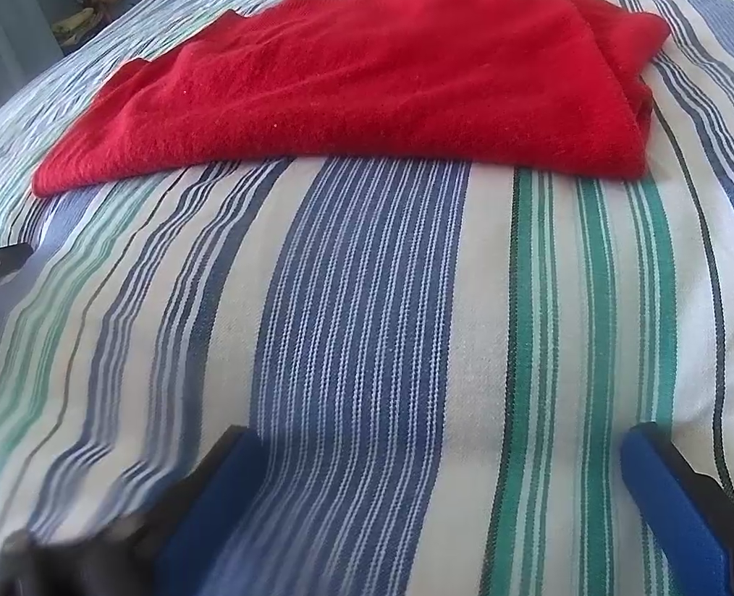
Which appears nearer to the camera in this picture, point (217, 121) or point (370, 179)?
point (370, 179)

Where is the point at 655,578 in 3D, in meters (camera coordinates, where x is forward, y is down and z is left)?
(0.058, 0.054, -0.052)

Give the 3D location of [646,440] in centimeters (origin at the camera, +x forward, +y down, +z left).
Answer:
(7.2, 2.8, -5.4)

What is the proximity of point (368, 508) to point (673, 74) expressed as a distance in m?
0.218

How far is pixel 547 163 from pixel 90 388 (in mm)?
160

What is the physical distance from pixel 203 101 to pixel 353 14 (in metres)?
0.124

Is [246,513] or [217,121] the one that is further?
[217,121]

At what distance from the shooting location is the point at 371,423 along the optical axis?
94mm

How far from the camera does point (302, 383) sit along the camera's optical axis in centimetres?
10.4

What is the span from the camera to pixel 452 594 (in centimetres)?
6.8

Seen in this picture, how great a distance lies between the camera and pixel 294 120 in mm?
167

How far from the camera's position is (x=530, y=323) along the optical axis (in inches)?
3.85

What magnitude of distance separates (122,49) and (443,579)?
31.84 inches

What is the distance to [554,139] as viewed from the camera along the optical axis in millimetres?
127

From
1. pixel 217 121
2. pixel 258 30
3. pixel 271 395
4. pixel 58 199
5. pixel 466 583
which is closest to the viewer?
pixel 466 583

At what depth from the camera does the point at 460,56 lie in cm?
16.6

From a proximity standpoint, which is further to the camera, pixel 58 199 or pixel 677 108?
pixel 58 199

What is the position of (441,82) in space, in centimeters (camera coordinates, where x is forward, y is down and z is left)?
(15.6, -8.3, -2.6)

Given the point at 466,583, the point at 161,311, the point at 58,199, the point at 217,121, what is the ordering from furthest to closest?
1. the point at 58,199
2. the point at 217,121
3. the point at 161,311
4. the point at 466,583

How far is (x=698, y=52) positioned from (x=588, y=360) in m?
0.213

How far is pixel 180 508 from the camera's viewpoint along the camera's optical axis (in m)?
0.068

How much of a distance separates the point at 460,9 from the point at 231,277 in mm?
205

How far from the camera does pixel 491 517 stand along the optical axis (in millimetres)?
76
